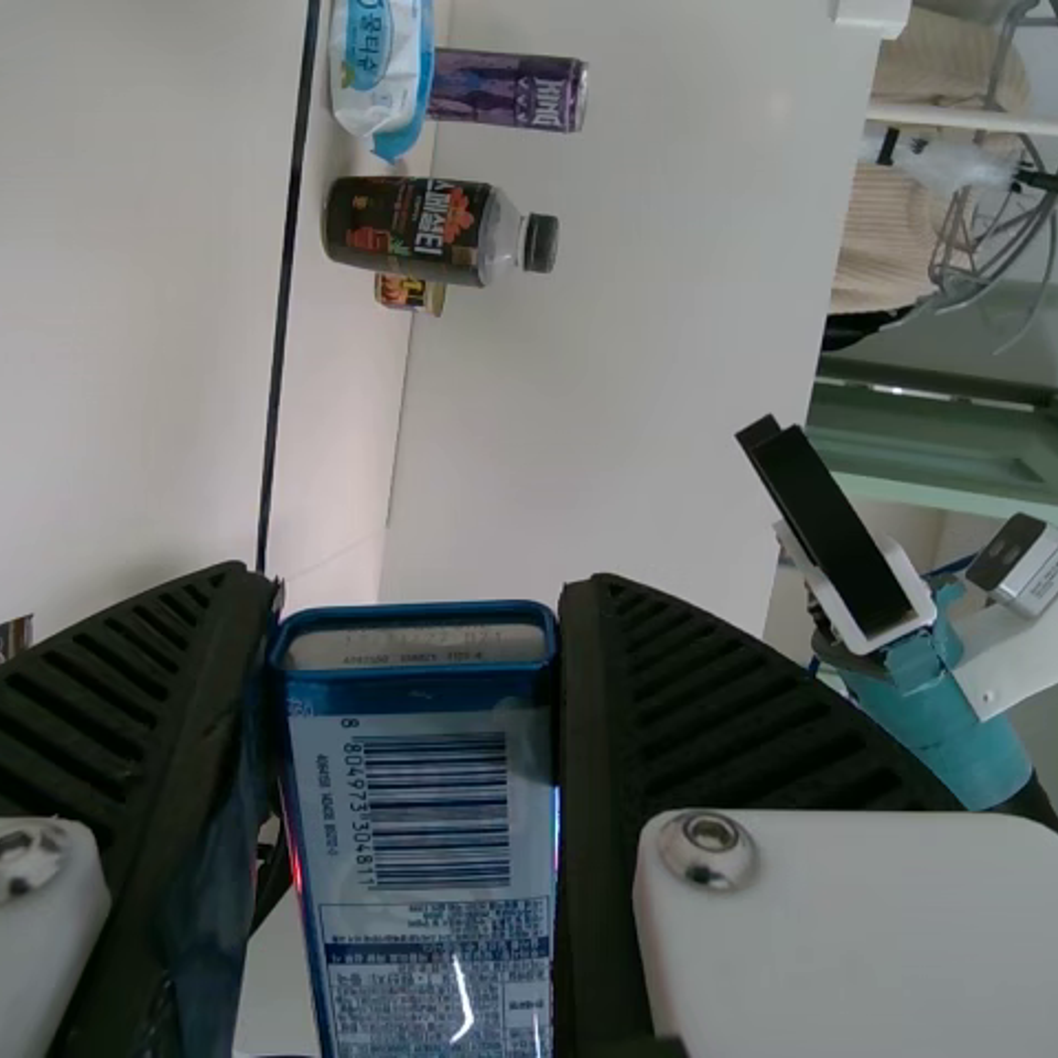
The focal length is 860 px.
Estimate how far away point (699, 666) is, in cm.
9.9
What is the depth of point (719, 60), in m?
0.76
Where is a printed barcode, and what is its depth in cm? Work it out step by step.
Location: (437, 792)
Opposite edges: (371, 814), (508, 809)
Span in pixels = √((508 - 371)² + (814 - 809)²) = 137 px
Physical span ≈ 1.8 cm
Depth = focal length · physical span / span in pixels = 860 · 1.8 / 137 = 11.3 cm
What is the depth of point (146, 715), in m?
0.09
